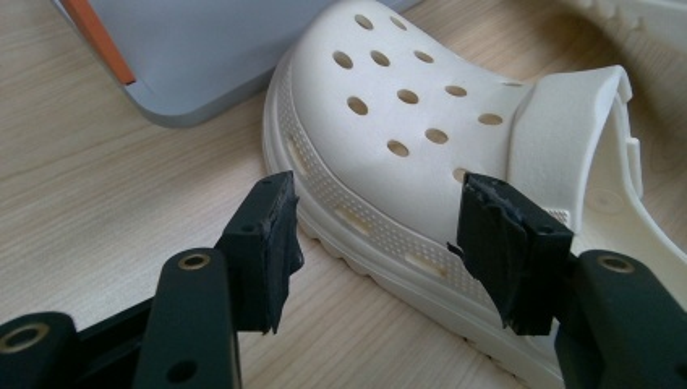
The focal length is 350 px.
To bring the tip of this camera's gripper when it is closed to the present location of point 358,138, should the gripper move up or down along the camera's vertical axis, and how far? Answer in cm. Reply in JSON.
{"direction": "up", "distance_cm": 2.5}

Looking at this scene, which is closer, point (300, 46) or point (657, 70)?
point (300, 46)

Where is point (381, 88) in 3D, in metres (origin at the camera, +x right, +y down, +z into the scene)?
(0.016, -0.045, 0.148)

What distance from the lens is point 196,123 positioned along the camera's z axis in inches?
7.54

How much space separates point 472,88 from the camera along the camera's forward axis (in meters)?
0.149

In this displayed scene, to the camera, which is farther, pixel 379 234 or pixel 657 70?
pixel 657 70

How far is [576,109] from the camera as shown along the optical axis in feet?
0.382

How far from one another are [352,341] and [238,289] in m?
0.109

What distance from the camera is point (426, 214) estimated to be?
0.137 m

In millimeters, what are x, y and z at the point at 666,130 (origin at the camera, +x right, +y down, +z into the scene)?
(261, -52, 282)

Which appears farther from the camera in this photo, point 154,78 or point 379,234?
point 154,78

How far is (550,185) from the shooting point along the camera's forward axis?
11.4 cm

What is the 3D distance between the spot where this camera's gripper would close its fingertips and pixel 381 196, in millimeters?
30

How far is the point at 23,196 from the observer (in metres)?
0.160

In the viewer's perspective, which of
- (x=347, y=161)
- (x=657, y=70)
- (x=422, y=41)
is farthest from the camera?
(x=657, y=70)

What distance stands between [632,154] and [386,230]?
0.374 feet

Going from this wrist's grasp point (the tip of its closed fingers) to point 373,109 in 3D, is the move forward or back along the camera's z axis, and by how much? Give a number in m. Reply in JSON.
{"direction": "forward", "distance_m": 0.033}

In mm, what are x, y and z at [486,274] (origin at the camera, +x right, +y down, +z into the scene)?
(36, 20, 88)

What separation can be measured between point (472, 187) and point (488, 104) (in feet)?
0.209

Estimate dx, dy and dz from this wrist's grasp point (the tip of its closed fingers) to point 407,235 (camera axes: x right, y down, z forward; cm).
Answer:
(1.6, 1.5, 3.2)

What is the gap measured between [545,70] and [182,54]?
0.862 feet

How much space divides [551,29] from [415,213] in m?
0.264

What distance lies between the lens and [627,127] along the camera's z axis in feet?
0.483

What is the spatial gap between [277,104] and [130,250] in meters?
0.096

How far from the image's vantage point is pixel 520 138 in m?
0.122

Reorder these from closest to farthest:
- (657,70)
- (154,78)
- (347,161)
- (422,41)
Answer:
(347,161) < (422,41) < (154,78) < (657,70)

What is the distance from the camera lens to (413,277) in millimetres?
158
